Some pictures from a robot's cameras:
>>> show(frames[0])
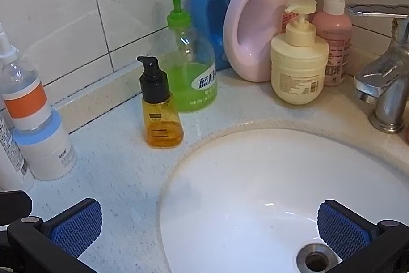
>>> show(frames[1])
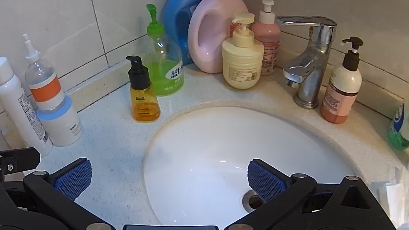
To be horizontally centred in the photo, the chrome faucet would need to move left.
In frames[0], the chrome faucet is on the right.
